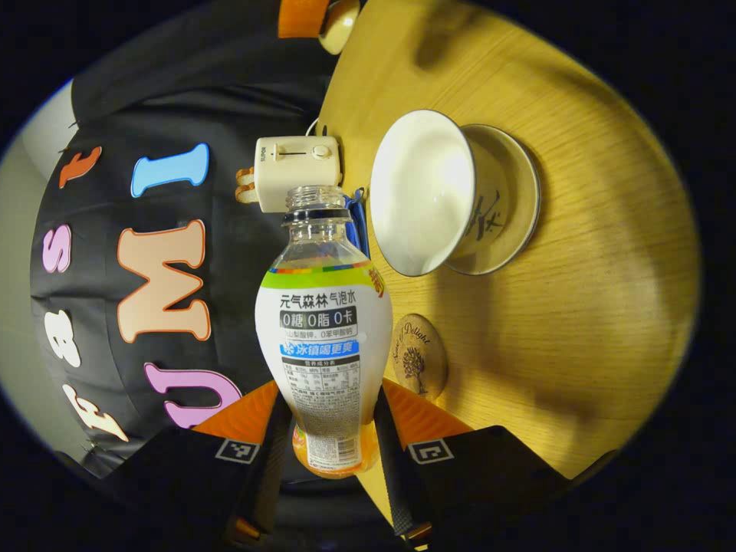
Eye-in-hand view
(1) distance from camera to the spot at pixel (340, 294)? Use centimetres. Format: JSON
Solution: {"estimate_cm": 8.3}
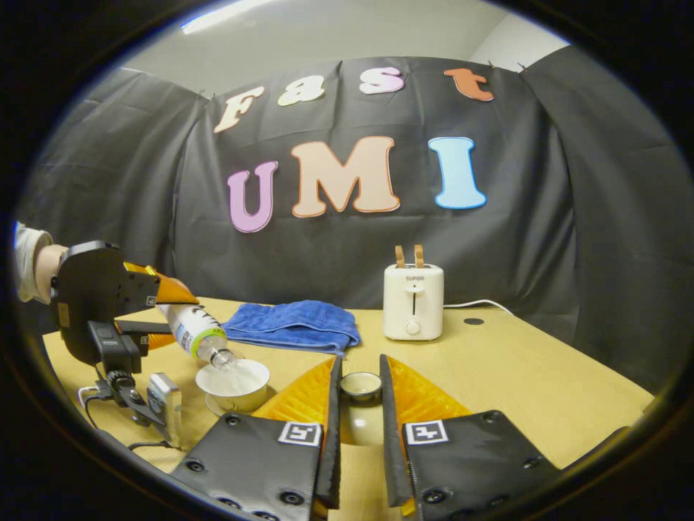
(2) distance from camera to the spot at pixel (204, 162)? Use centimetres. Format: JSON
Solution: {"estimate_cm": 98.5}
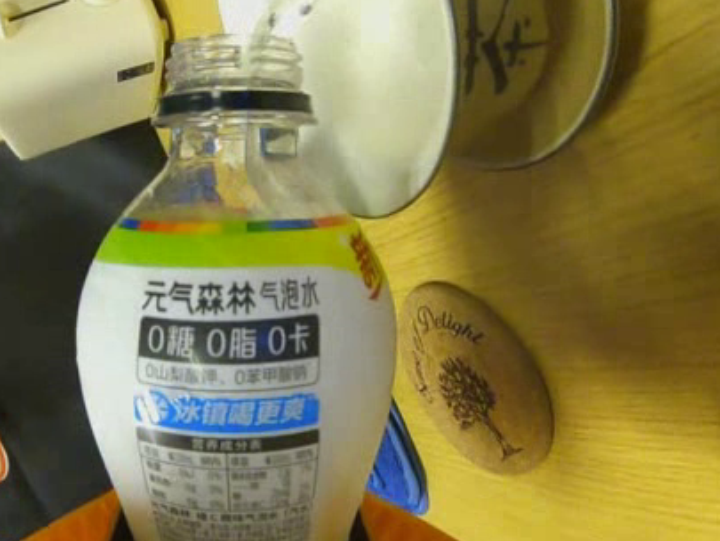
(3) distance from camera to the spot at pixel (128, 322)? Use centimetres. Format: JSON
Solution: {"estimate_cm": 8.4}
